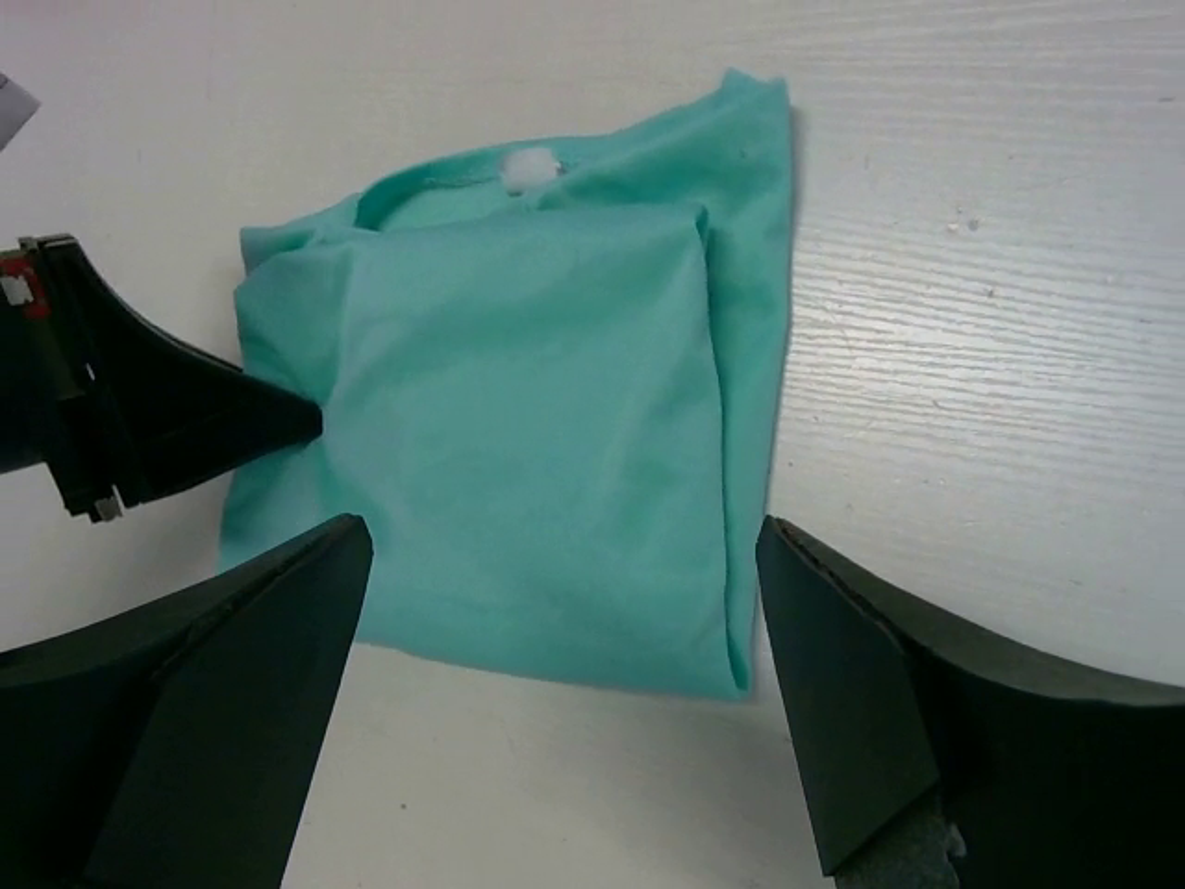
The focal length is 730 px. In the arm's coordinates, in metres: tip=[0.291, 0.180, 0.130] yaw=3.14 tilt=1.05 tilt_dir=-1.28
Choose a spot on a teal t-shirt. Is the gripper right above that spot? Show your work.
Teal t-shirt: pixel (539, 410)
Where the gripper would land: (726, 531)
Gap right in the picture ≈ -0.063 m
Gap up in the picture ≈ 0.044 m
Picture right, in the arm's axes = (cos(yaw), sin(yaw)) = (cos(3.14), sin(3.14)) = (-1.000, 0.002)
Picture up, in the arm's axes = (-sin(yaw), cos(yaw)) = (-0.002, -1.000)
Move = gap right × picture right + gap up × picture up = -0.063 × (-1.000, 0.002) + 0.044 × (-0.002, -1.000) = (0.063, -0.044) m
Goal = tip + move = (0.291, 0.180) + (0.063, -0.044) = (0.354, 0.136) m
Distance to move = √(0.063² + (-0.044)²) = 0.077 m
Lined up (within 0.02 m)? 0.077 ≥ 0.02, so no
